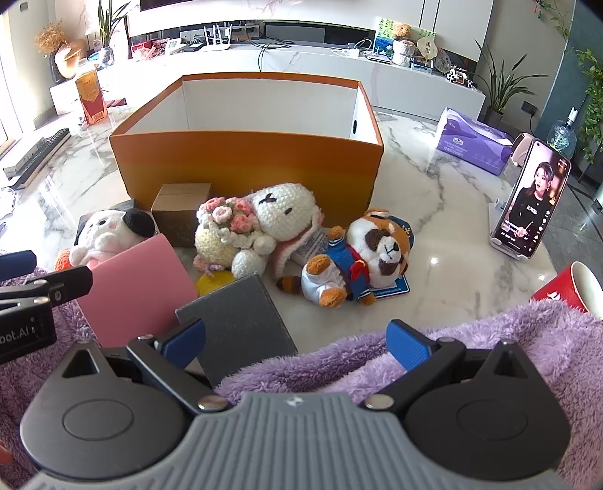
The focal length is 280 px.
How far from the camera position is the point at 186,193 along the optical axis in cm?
27.1

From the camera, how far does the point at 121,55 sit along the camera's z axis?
143.7 centimetres

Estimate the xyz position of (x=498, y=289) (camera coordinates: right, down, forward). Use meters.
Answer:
(0.255, 0.046, 0.290)

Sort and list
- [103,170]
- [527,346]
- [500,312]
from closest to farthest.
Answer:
[527,346] < [500,312] < [103,170]

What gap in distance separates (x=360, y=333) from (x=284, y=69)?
67.99 inches

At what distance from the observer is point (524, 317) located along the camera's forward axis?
13.0cm

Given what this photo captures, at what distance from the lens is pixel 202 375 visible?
0.688 feet

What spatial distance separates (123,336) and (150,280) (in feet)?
0.17

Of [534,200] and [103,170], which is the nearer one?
[534,200]

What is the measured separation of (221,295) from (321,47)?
1.94 meters

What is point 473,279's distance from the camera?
298mm

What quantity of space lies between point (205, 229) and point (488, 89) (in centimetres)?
219.9

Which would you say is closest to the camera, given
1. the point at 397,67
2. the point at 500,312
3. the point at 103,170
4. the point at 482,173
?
the point at 500,312

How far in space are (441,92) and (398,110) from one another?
330 millimetres

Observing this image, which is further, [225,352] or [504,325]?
[225,352]

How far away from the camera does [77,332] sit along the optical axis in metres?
0.17

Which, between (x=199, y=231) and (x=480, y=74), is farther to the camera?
(x=480, y=74)

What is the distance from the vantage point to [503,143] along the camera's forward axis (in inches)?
16.16

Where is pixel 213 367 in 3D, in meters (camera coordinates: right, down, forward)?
(-0.063, 0.085, 0.193)

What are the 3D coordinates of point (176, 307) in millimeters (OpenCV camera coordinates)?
(-104, 46, 223)

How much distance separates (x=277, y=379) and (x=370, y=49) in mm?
2042

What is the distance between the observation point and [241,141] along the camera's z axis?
0.820ft

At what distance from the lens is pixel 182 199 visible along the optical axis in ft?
0.87
